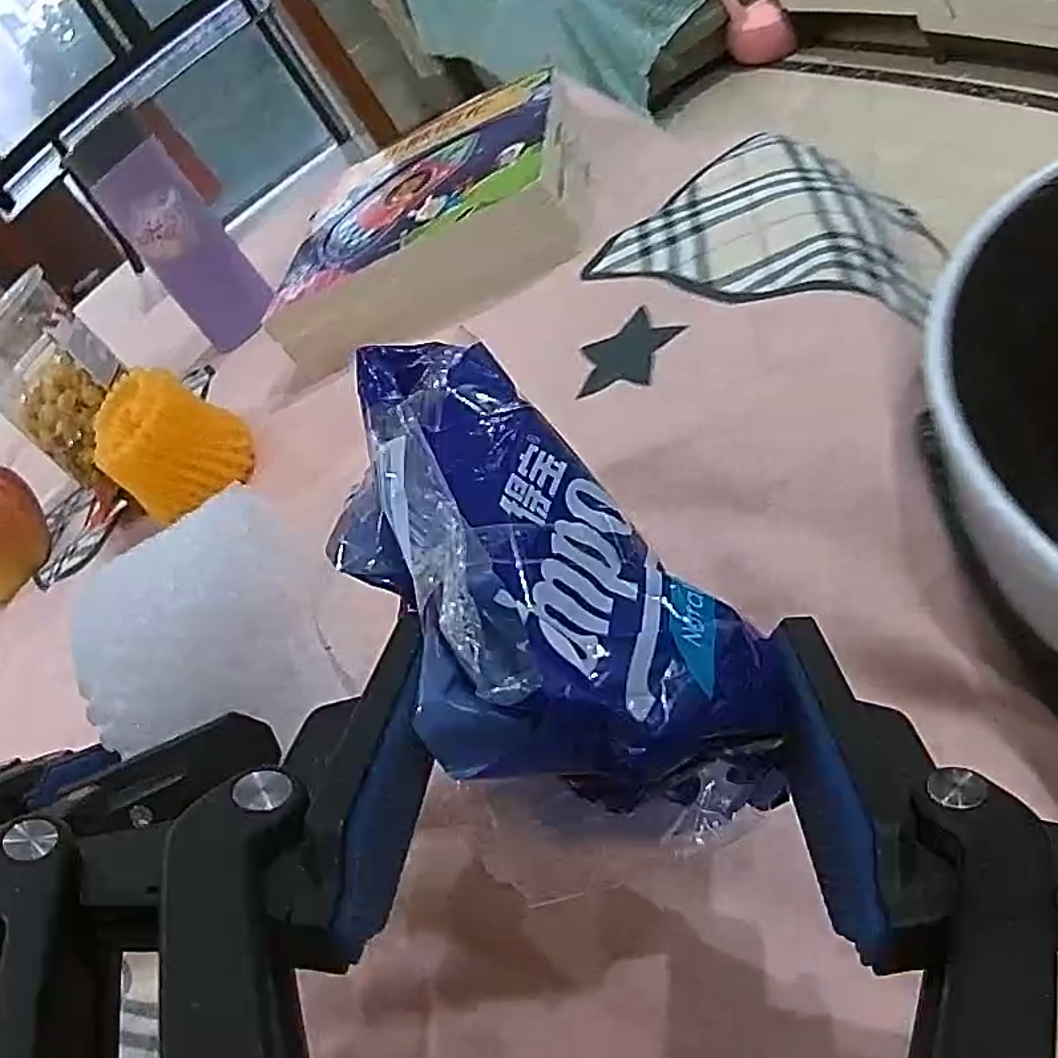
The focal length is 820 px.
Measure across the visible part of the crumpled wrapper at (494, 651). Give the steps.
True size: about 3.8 cm
Edges: (416, 730), (627, 520)
Apparent size = sqrt((627 - 416)^2 + (730 - 520)^2) = 298 px
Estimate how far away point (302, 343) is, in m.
0.396
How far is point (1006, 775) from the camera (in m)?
0.126
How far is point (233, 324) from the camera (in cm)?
51.2
